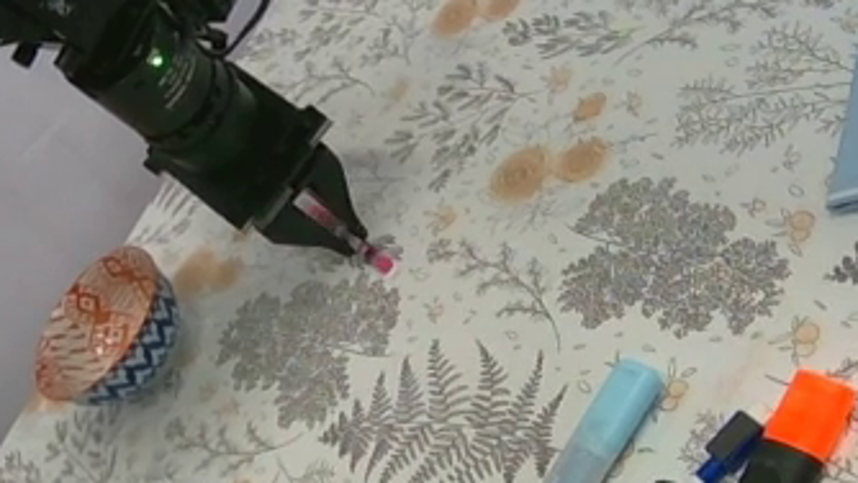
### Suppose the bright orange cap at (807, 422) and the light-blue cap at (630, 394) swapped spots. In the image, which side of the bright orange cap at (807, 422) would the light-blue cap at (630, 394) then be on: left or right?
Right.

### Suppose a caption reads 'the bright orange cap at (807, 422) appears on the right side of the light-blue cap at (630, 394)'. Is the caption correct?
Yes.

